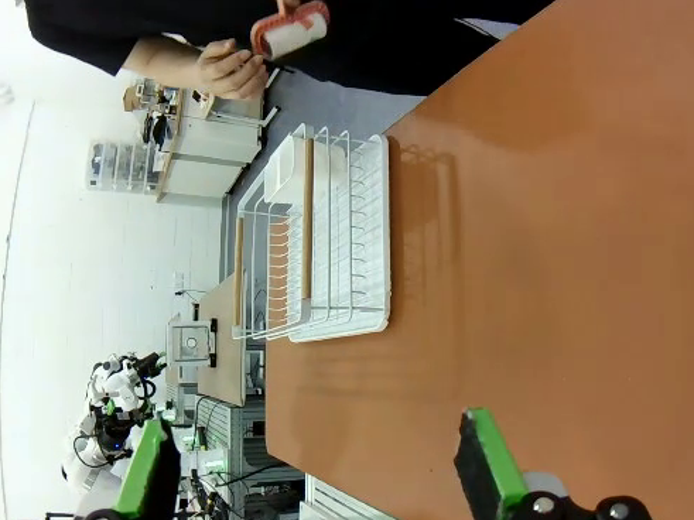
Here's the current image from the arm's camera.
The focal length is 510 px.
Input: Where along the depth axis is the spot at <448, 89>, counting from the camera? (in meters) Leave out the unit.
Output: 0.7
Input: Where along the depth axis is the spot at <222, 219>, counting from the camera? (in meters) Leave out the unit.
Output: 6.3
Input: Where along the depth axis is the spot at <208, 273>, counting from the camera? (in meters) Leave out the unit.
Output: 6.0
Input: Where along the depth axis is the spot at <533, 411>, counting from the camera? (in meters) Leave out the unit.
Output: 0.5
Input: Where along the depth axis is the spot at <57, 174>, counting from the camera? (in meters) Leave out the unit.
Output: 5.5
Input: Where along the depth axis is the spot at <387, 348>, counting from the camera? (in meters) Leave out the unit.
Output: 0.8
